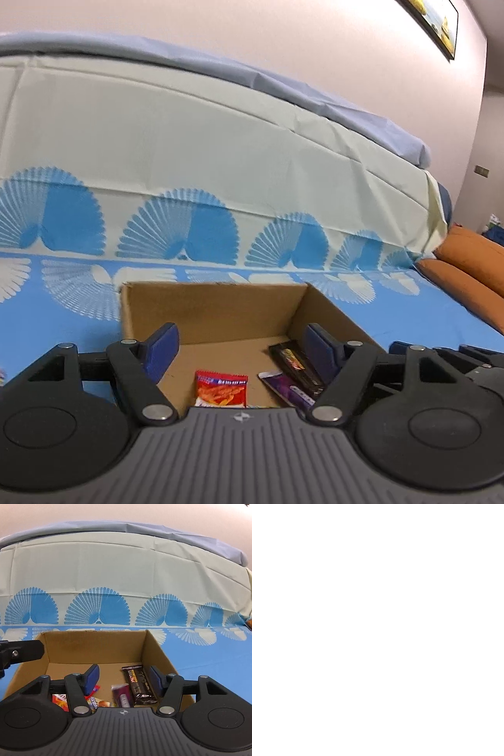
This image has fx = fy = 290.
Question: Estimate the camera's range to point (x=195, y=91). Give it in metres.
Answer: 0.515 m

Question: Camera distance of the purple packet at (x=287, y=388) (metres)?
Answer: 0.339 m

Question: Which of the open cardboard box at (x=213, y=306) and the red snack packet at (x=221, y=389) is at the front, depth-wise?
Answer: the red snack packet

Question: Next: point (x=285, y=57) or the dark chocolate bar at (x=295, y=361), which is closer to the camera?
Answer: the dark chocolate bar at (x=295, y=361)

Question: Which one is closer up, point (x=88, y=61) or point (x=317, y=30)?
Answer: point (x=88, y=61)

